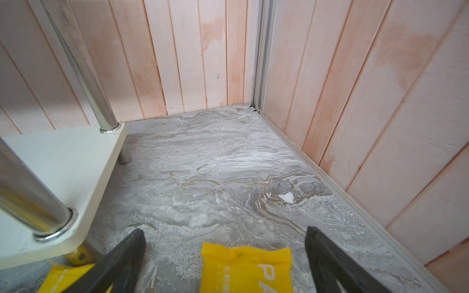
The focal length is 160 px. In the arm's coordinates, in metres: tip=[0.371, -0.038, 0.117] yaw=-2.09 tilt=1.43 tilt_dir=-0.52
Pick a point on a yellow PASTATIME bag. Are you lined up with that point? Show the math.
Yellow PASTATIME bag: at (245, 269)
Where the gripper would land if lowered straight down: below the image
Offset right in the image ≈ 0.018 m
Offset up in the image ≈ 0.016 m
Image right, in the arm's axes = (cos(yaw), sin(yaw)) = (cos(-2.09), sin(-2.09)) = (-0.496, -0.868)
Image up, in the arm's axes = (-sin(yaw), cos(yaw)) = (0.868, -0.496)
Move = offset right * image right + offset up * image up = 0.018 * (-0.496, -0.868) + 0.016 * (0.868, -0.496) = (0.005, -0.024) m
Target = tip + move = (0.371, -0.038) + (0.005, -0.024) = (0.376, -0.062) m
Length of the move = sqrt(0.005^2 + (-0.024)^2) = 0.025 m
Lined up (within 0.02 m)? 0.025 >= 0.02, so no
